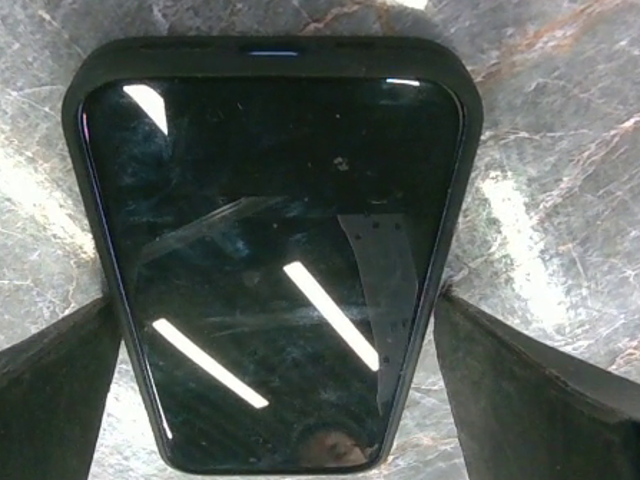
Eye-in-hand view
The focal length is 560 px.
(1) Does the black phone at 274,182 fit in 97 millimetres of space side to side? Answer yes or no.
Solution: Yes
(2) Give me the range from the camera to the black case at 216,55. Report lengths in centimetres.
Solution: 9.4 centimetres from the camera.
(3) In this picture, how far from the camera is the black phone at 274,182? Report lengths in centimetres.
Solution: Maybe 10.8 centimetres.
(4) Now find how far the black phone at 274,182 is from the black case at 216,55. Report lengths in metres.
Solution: Approximately 0.027 metres.
